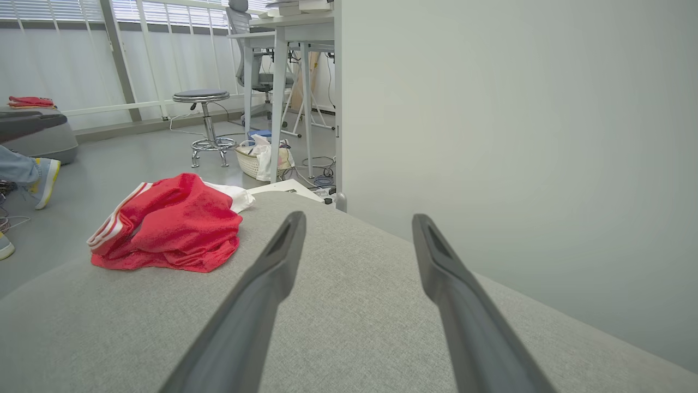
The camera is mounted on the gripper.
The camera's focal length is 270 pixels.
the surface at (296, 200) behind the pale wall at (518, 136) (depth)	0.12 meters
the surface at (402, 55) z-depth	0.56 meters
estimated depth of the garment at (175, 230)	0.35 meters
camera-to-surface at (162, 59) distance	2.45 meters
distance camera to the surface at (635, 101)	0.34 meters
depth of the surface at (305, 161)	1.85 meters
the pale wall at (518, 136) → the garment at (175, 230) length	0.56 meters
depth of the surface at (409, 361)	0.25 meters
